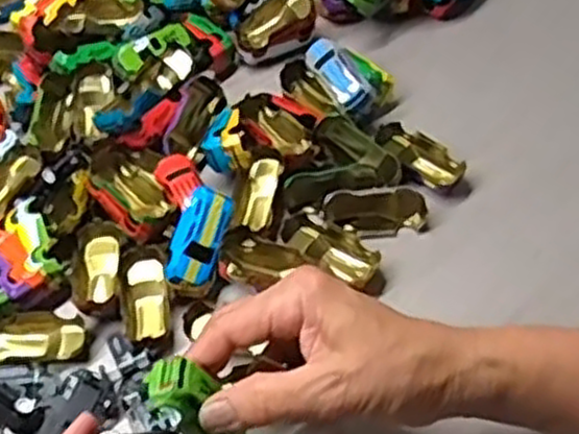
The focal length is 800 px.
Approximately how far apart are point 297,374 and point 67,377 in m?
0.176

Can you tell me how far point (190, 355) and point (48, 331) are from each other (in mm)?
151

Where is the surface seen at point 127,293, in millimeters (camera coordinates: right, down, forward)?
(-102, 48, 502)

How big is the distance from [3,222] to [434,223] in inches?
11.05

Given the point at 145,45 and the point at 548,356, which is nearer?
the point at 548,356

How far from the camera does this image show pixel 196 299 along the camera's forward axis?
49.2 cm

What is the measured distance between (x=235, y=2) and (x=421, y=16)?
14.9cm

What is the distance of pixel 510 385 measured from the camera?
36.0 centimetres

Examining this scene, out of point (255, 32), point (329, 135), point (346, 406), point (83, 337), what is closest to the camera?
point (346, 406)

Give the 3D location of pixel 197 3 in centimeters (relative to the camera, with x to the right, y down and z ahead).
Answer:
(-7.3, -17.0, 63.8)

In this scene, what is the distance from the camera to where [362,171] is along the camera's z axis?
536 mm

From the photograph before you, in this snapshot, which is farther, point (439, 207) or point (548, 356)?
point (439, 207)

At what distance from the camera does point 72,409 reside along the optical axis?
44.9cm

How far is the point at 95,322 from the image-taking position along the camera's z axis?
495 millimetres

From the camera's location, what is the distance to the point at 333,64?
0.567 m

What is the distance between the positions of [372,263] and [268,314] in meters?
0.147

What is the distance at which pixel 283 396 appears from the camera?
1.137ft

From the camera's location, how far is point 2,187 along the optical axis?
0.562 meters

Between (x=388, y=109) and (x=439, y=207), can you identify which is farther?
(x=388, y=109)

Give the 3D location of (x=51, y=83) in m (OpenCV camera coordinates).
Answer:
(-0.180, -0.100, 0.603)

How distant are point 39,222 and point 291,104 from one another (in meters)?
0.190

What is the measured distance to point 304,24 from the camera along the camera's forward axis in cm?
62.2

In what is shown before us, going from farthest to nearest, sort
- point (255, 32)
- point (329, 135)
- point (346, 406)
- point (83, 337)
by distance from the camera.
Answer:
1. point (255, 32)
2. point (329, 135)
3. point (83, 337)
4. point (346, 406)
